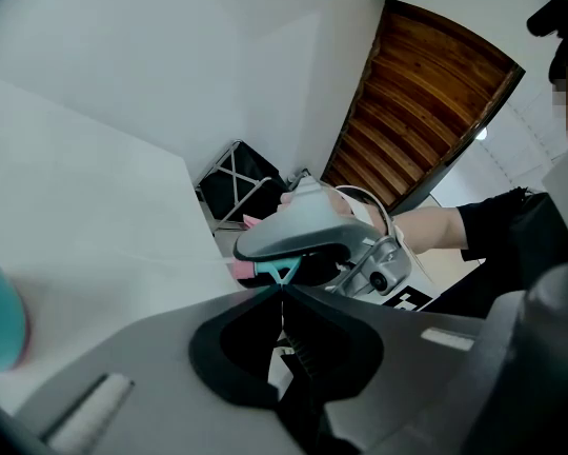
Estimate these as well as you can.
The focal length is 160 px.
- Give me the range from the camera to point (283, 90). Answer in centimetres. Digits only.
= 100.6
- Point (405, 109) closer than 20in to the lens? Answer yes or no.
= No
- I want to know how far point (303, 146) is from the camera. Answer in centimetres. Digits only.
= 184.2
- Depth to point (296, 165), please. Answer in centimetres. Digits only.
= 210.4
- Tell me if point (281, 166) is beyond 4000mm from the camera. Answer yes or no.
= No
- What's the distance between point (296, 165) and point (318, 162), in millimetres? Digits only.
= 506
